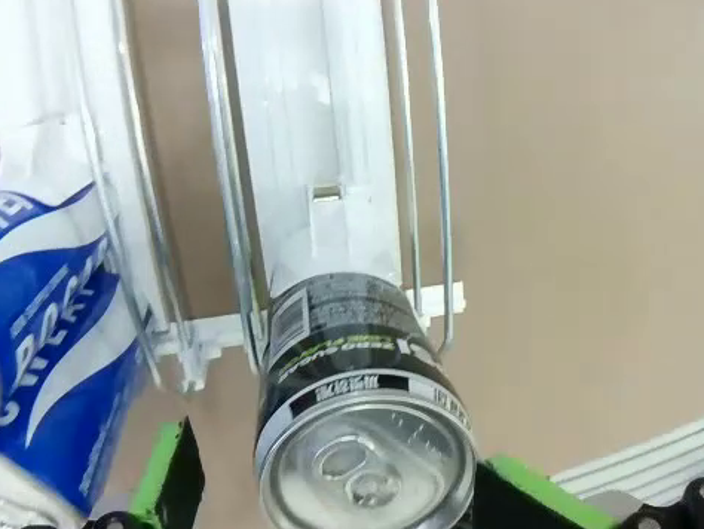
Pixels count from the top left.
The photo places the point at (63, 516) at a depth of 12 centimetres.
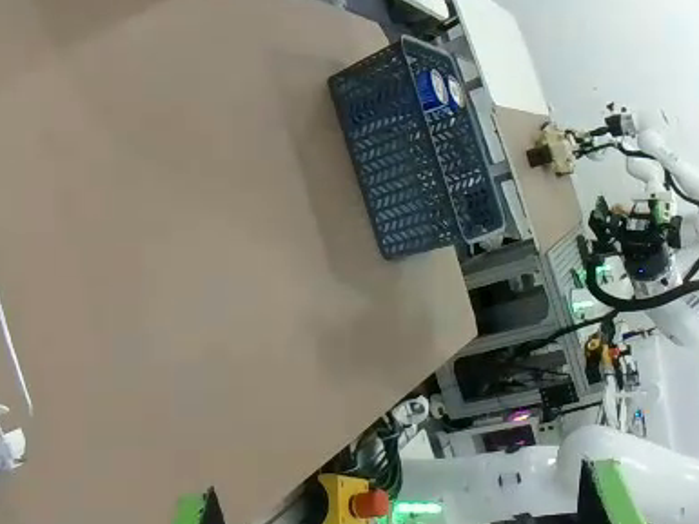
The photo places the point at (376, 58) at a depth of 87 centimetres.
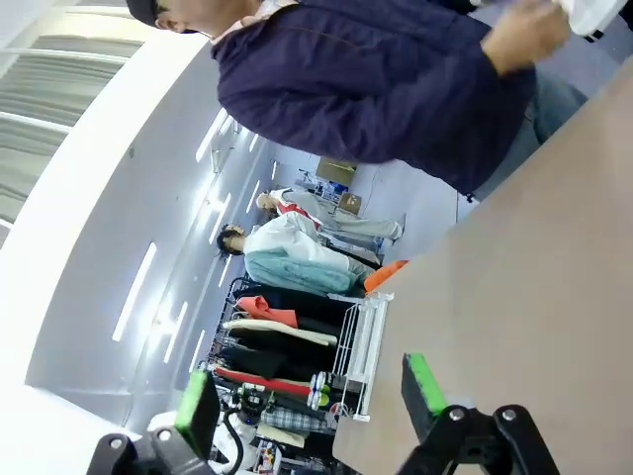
The photo places the point at (323, 31) at a depth of 54 centimetres.
